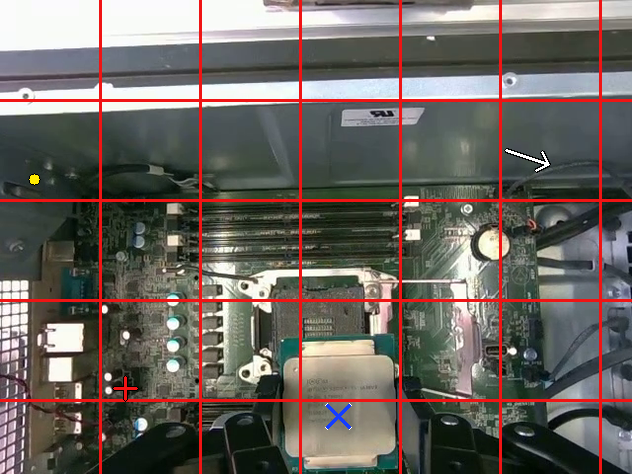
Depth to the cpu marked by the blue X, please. About 152 millimeters.
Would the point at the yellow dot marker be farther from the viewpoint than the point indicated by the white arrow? Nope.
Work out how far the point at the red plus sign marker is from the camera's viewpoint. About 244 millimeters.
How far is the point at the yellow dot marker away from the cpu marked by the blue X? About 178 millimeters.
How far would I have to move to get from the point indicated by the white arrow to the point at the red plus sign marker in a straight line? About 285 millimeters.
